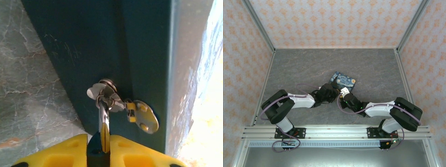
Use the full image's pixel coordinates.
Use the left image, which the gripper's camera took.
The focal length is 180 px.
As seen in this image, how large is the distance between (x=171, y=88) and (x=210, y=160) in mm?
624

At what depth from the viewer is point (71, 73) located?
103 millimetres

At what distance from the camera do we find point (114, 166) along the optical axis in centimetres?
6.5

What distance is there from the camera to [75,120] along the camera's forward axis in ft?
0.488

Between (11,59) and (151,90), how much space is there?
0.230 feet

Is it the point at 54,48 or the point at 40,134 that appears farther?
the point at 40,134

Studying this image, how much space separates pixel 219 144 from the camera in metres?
0.580

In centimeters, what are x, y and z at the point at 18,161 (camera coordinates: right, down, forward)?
(-3.4, 2.9, 6.4)

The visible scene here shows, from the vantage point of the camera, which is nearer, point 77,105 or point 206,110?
point 77,105

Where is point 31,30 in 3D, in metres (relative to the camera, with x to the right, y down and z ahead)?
(-0.043, -0.028, 0.092)

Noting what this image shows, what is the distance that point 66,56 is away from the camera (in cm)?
9.3

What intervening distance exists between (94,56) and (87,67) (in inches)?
0.45

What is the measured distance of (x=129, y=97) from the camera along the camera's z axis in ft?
0.280

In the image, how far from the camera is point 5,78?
8.8 cm

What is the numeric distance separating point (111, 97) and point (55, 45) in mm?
40

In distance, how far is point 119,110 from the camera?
0.303 feet

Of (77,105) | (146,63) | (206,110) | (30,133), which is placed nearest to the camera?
(146,63)

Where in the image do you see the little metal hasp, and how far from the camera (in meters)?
(105,91), 0.088 meters
